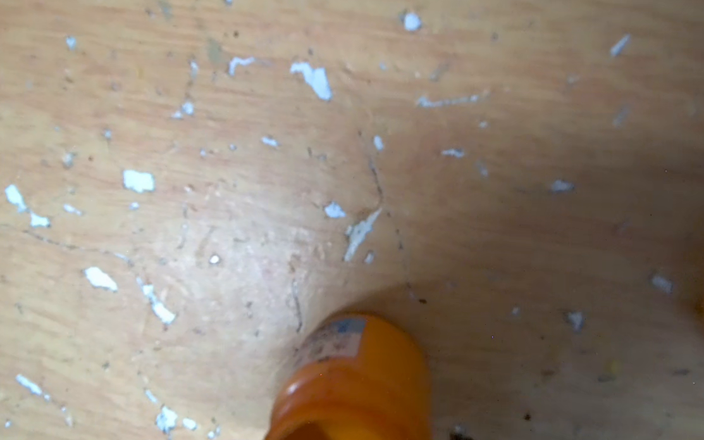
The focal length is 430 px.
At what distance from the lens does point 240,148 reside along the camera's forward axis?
9.7cm

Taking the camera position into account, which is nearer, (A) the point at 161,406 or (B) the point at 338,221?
(B) the point at 338,221

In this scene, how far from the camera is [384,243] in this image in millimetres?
97

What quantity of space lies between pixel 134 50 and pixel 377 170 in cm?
6.1

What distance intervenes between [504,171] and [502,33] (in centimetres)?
2.5

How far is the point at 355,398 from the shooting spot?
0.078 m

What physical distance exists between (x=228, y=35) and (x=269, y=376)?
7.8 cm

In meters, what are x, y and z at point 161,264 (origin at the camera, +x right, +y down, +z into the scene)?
(-0.049, 0.011, 0.107)

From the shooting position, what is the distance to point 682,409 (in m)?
0.096

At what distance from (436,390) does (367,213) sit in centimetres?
4.4

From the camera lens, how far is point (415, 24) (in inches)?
3.36

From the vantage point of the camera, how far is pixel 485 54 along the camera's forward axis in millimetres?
85

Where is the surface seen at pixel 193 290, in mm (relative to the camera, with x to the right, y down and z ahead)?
(-41, 17, 107)

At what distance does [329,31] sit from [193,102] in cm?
3.4

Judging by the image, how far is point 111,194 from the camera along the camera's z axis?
104 millimetres

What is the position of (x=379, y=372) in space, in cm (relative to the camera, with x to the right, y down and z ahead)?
(0.5, 2.8, 8.3)

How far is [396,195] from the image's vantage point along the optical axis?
0.309ft

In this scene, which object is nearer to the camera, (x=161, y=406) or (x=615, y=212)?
(x=615, y=212)

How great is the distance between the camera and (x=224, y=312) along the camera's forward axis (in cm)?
10.8

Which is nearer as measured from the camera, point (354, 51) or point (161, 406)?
point (354, 51)

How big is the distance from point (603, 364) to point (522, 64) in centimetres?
6.4
